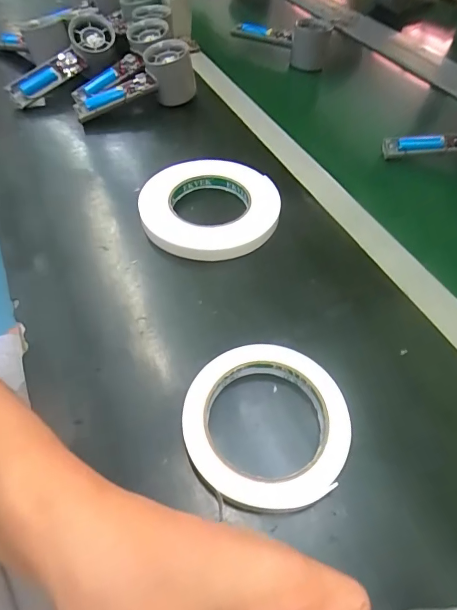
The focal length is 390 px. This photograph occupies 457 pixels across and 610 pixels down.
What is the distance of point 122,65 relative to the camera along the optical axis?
521 mm

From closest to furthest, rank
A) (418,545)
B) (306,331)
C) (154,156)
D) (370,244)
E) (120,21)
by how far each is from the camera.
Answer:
(418,545) → (306,331) → (370,244) → (154,156) → (120,21)

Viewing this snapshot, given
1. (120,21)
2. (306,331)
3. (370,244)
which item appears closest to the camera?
(306,331)

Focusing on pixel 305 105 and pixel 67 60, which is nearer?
pixel 67 60

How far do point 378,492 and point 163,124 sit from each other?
46.7 cm

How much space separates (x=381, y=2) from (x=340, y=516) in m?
0.978

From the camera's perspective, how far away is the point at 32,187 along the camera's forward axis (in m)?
0.455

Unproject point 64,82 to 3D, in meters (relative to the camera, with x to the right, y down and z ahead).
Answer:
(-0.218, -0.295, 0.522)

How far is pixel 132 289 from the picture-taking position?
0.339 metres

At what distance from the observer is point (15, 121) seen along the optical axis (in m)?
0.505

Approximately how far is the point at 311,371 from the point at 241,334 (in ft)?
0.209

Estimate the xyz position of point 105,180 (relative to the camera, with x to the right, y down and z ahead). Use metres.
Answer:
(-0.149, -0.150, 0.476)

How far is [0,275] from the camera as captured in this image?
1461 millimetres

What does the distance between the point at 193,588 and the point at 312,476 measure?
113 mm

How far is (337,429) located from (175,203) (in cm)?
26.6

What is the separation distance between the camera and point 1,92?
1.607ft

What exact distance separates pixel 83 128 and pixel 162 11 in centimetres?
24.1

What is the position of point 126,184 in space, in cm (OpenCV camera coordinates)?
(-12.4, -14.7, 48.2)

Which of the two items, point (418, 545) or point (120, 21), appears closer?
point (418, 545)

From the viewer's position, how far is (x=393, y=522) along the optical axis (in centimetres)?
24.0

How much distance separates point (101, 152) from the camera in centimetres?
48.0

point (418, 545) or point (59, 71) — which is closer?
point (418, 545)

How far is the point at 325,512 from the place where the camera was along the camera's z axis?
23.6 centimetres
